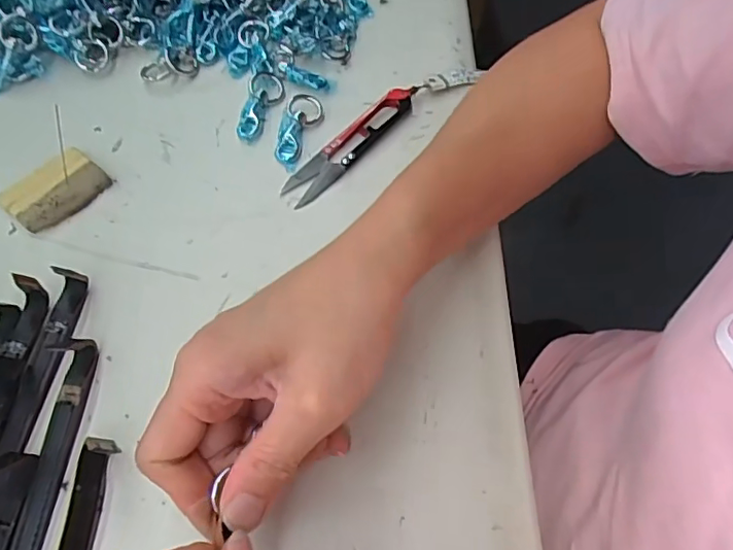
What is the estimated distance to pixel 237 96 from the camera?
1.243 feet

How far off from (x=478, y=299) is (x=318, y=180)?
118mm

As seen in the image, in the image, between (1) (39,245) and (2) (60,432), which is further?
(1) (39,245)

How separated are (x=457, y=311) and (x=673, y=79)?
0.151 metres

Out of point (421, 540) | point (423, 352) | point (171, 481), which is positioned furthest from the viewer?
point (423, 352)

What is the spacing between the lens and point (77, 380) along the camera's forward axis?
0.275 metres

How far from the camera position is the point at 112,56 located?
15.78 inches

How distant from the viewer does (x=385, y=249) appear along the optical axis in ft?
0.744

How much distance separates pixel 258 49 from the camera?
39.2cm

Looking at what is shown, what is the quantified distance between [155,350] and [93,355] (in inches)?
1.15

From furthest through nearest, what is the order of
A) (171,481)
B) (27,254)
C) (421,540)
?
(27,254) → (421,540) → (171,481)

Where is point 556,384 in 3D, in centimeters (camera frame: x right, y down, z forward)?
(13.1, 7.6, 39.6)

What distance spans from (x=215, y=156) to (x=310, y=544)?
23.1cm

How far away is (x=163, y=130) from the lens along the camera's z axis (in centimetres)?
36.8

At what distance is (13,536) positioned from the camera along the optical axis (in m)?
0.242

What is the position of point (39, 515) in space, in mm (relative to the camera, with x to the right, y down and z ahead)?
(-141, 104, 248)

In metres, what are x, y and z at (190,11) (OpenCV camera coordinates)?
(-0.122, -0.182, 0.398)

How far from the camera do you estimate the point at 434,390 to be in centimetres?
27.6

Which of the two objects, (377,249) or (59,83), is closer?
(377,249)

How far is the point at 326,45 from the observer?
39.7 cm

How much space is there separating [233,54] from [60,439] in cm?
26.7

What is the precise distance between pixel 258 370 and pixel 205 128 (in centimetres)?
21.2

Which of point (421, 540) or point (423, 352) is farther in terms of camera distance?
point (423, 352)
